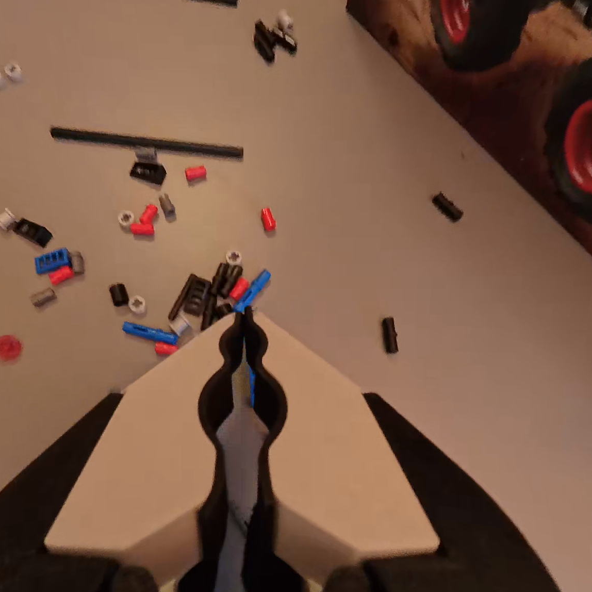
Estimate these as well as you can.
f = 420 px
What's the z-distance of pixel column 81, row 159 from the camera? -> Roughly 20.5 cm.
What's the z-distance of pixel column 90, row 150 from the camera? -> Roughly 20.7 cm.
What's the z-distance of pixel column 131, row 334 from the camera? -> Roughly 17.7 cm.
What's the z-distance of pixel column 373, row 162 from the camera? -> Roughly 23.0 cm.
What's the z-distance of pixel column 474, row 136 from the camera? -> Roughly 24.4 cm.
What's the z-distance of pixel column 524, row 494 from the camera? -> Roughly 18.1 cm.
